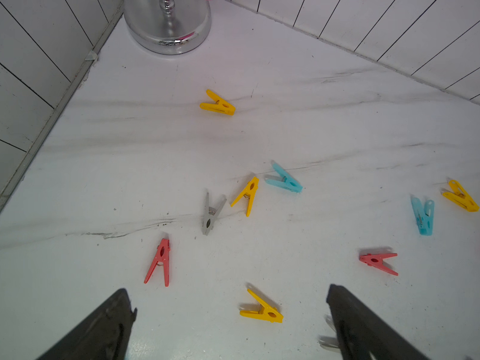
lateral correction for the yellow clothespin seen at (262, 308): right
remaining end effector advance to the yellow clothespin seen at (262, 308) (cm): 10.5
